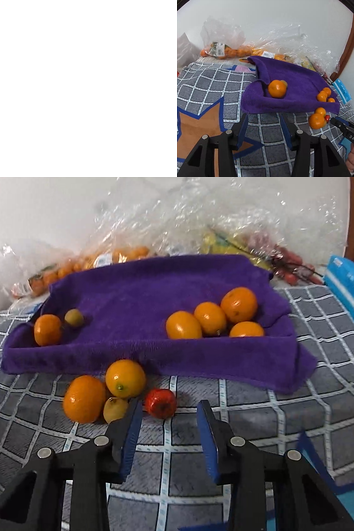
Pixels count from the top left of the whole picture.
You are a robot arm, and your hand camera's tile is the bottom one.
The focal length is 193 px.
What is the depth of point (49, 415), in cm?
15.5
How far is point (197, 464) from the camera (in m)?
0.12
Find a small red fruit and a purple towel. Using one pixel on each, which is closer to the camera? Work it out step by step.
Small red fruit: pixel (160, 403), depth ~ 13.8 cm
Purple towel: pixel (134, 293), depth ~ 27.9 cm
Comparison: 13.8 < 27.9
Closer to the camera: small red fruit
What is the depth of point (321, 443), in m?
0.10
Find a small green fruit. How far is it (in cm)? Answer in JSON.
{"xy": [73, 317], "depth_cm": 22.6}
